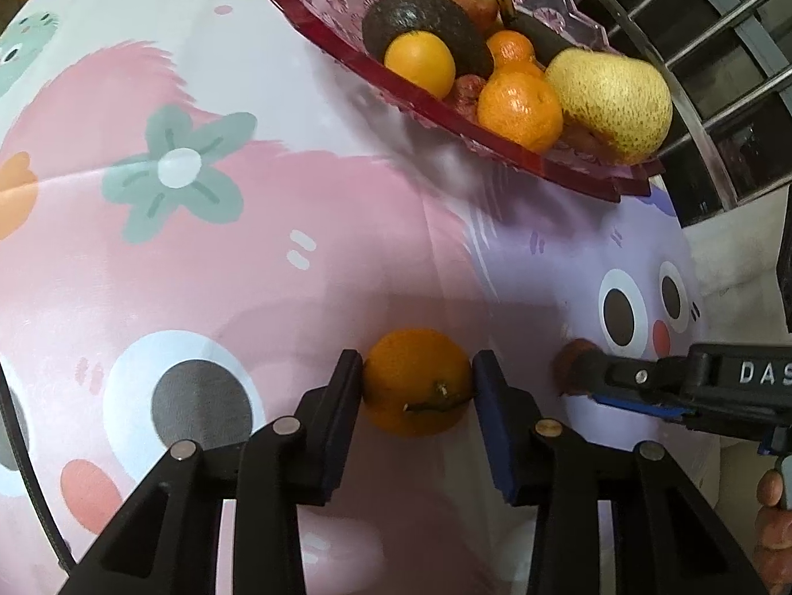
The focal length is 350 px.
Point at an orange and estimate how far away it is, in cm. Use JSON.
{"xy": [415, 370], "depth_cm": 10.7}
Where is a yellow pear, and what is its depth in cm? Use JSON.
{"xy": [616, 101], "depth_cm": 12.4}
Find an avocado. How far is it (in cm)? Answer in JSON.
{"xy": [406, 10], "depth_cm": 13.8}
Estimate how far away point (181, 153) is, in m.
0.128
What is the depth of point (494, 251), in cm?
18.1
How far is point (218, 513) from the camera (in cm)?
6.1
